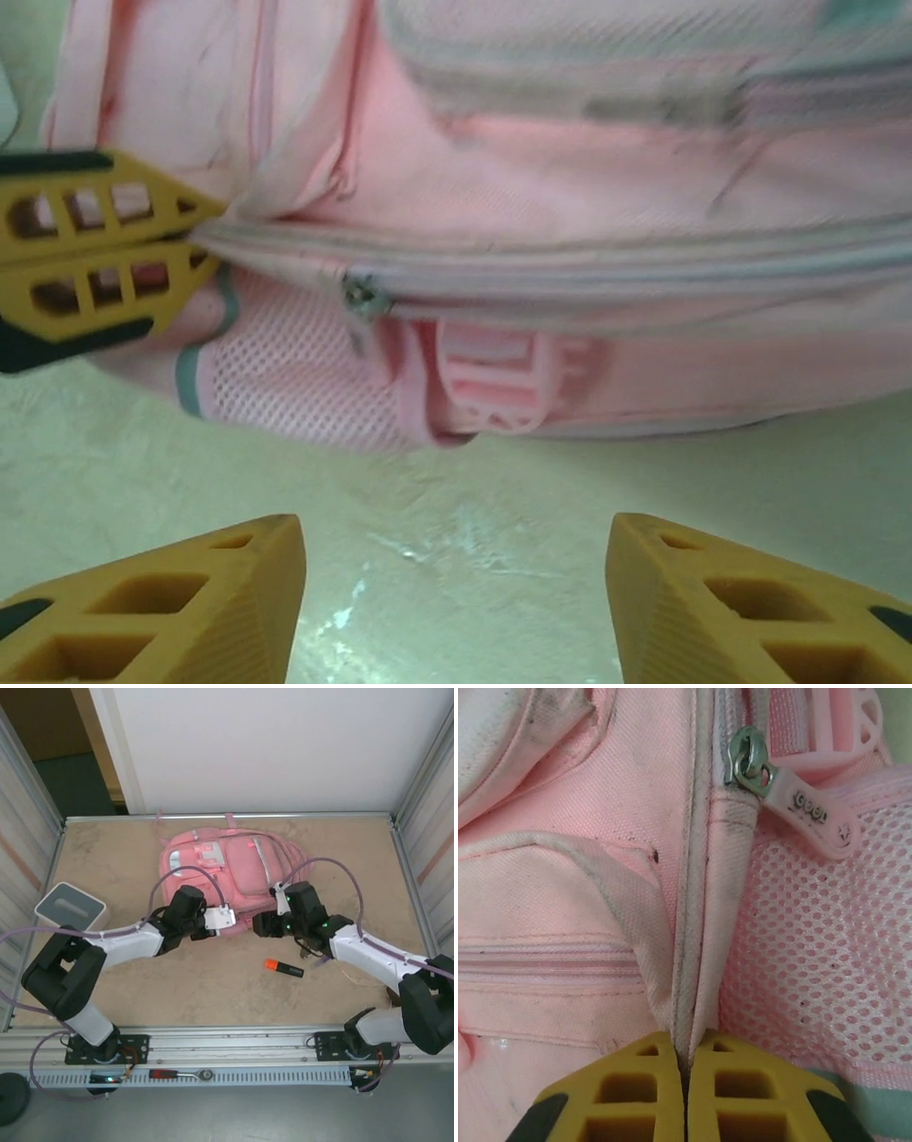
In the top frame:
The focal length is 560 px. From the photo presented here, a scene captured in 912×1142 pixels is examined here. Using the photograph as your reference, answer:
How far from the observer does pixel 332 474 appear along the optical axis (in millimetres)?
219

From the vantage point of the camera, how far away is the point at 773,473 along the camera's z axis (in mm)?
164

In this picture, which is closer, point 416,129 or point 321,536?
point 416,129

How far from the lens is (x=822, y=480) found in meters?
0.16

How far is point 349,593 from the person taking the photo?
0.20 m

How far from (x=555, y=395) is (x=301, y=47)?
113mm

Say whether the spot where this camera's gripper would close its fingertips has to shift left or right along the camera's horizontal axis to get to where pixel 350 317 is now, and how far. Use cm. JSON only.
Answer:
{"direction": "left", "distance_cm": 2.7}

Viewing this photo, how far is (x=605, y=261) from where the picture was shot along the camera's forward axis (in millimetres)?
110

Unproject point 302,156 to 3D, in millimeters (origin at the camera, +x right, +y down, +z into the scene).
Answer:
(-39, -47, 144)

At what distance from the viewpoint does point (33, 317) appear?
13.6 centimetres

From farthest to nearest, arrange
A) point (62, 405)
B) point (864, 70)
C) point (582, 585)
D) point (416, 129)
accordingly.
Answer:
point (62, 405), point (582, 585), point (416, 129), point (864, 70)

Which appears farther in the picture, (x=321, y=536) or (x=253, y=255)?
(x=321, y=536)

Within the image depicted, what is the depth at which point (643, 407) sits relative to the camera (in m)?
0.15

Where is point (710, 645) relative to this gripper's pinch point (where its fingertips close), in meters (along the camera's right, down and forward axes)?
(0.026, -0.001, -0.035)

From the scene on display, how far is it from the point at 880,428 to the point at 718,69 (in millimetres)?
121

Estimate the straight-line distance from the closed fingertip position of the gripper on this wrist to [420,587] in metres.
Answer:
0.12

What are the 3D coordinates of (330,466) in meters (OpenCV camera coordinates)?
(-0.048, 0.050, 0.221)

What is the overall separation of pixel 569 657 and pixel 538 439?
0.221ft

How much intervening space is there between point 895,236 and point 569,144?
0.196 ft

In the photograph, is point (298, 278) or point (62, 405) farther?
point (62, 405)

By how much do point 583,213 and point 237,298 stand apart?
0.12m

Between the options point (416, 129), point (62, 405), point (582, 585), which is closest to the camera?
point (416, 129)

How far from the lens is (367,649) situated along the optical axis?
0.644ft

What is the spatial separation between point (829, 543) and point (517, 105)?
5.70 inches

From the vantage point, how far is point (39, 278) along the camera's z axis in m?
0.14

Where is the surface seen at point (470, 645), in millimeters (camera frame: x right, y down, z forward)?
(6, 101, 183)

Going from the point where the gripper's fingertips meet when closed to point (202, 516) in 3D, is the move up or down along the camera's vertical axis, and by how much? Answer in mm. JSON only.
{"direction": "down", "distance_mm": 42}
